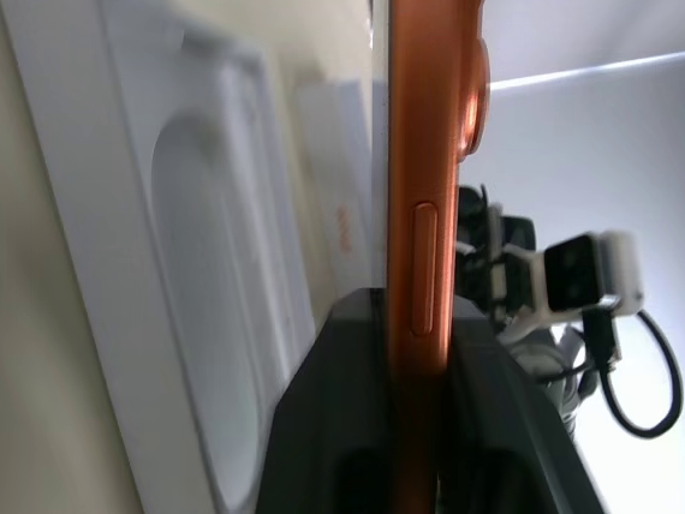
What depth does the camera see the spot at 302,124 at?
About 307 mm
Estimate how far from the lens the spot at 166,500 is.
About 127 mm
what is distance of the spot at 48,272 to the camera
About 102 mm
Is the camera more than 50 mm away from the spot at 376,362?
Yep
Tell me the distance from the camera to the spot at 21,408.
About 91 mm
Find the distance between the spot at 202,443 and the camera.
About 138 mm
